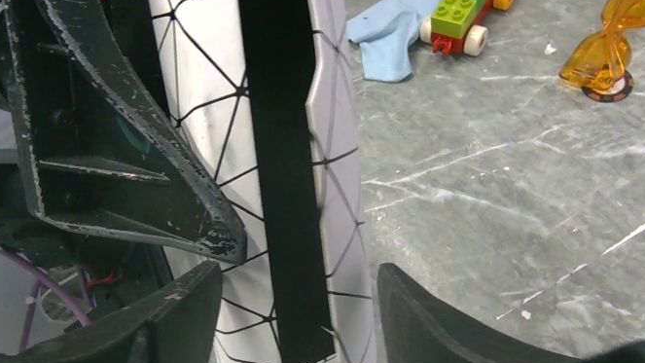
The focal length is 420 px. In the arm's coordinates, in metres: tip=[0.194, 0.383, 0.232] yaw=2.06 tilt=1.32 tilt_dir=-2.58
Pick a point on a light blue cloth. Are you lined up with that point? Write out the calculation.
Light blue cloth: pixel (382, 29)
Spot straight below the gripper: (309, 282)
Offset right in the picture: about 0.022 m
Offset up in the picture: about 0.336 m
Picture right, in the arm's axes = (cos(yaw), sin(yaw)) = (cos(2.06), sin(2.06)) = (-0.470, 0.883)
Picture up, in the arm's axes = (-sin(yaw), cos(yaw)) = (-0.883, -0.470)
Move = offset right * picture right + offset up * picture up = 0.022 * (-0.470, 0.883) + 0.336 * (-0.883, -0.470) = (-0.307, -0.138) m
New position = tip + move = (0.194, 0.383) + (-0.307, -0.138) = (-0.113, 0.245) m
Distance to move = sqrt((-0.307)^2 + (-0.138)^2) = 0.337 m
Lined up (within 0.02 m)? 0.337 >= 0.02, so no
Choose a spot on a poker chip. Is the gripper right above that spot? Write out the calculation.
Poker chip: pixel (620, 90)
Spot straight below the gripper: (309, 282)
Offset right in the picture: about 0.221 m
Offset up in the picture: about 0.212 m
Picture right, in the arm's axes = (cos(yaw), sin(yaw)) = (cos(2.06), sin(2.06)) = (-0.470, 0.883)
Picture up, in the arm's axes = (-sin(yaw), cos(yaw)) = (-0.883, -0.470)
Move = offset right * picture right + offset up * picture up = 0.221 * (-0.470, 0.883) + 0.212 * (-0.883, -0.470) = (-0.291, 0.096) m
New position = tip + move = (0.194, 0.383) + (-0.291, 0.096) = (-0.097, 0.479) m
Distance to move = sqrt((-0.291)^2 + 0.096^2) = 0.306 m
Lined up (within 0.02 m)? 0.306 >= 0.02, so no
